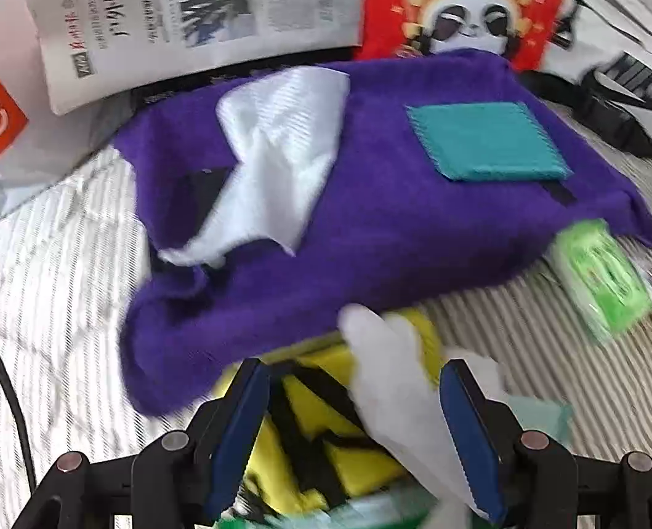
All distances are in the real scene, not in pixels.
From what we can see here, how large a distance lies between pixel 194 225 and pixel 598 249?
0.856 feet

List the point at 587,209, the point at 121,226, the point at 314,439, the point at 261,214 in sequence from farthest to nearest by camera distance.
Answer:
the point at 121,226, the point at 587,209, the point at 261,214, the point at 314,439

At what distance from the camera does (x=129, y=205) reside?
0.820ft

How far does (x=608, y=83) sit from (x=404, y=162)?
0.954 feet

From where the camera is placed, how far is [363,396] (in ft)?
0.47

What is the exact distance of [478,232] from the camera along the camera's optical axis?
0.23 metres

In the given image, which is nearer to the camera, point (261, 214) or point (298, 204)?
point (261, 214)

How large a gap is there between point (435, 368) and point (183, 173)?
207 mm

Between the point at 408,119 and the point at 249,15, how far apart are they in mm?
161

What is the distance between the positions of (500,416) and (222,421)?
0.07 metres

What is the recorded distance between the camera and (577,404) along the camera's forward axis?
0.17m

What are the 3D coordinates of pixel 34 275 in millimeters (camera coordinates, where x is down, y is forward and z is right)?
(7, 215, -212)

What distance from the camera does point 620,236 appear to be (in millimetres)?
236

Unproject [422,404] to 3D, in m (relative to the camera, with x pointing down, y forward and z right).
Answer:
(0.054, 0.134, 0.036)

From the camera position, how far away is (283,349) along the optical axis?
0.566 ft

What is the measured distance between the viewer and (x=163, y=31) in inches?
9.18

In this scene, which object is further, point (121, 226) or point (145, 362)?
point (121, 226)

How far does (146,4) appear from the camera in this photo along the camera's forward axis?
0.21 metres

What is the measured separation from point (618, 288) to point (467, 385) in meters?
0.17

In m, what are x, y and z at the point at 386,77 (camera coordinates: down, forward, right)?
(-0.167, 0.306, 0.051)

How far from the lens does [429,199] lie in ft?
0.81

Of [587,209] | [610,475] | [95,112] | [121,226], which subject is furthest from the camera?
[95,112]

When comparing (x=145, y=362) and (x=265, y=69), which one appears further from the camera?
(x=265, y=69)
